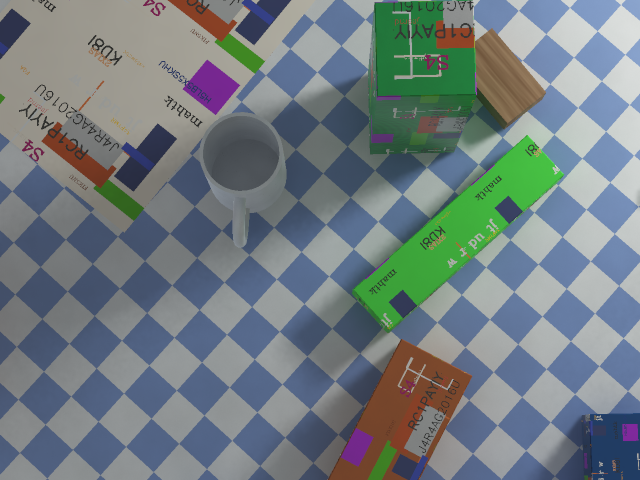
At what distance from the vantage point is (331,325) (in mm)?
1316

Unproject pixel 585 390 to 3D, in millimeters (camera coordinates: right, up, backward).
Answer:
(225, -127, -1306)

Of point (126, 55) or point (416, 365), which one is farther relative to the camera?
point (126, 55)

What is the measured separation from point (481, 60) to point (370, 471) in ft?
1.19

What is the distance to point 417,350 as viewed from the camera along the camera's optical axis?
1.25 metres

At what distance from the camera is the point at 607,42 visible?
1.35m

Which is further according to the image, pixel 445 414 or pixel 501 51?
pixel 501 51

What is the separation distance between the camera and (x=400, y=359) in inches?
48.97

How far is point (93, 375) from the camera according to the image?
1.31 metres

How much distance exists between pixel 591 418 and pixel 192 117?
1.397ft

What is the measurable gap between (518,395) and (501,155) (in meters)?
0.21

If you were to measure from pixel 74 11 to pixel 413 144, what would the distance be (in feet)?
1.06

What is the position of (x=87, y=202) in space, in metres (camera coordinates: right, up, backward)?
(-0.201, 0.032, -1.332)

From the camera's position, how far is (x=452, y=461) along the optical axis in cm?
129.9

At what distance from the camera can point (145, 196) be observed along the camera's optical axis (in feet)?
4.37

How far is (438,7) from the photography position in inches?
44.58

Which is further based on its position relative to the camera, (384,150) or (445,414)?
(384,150)
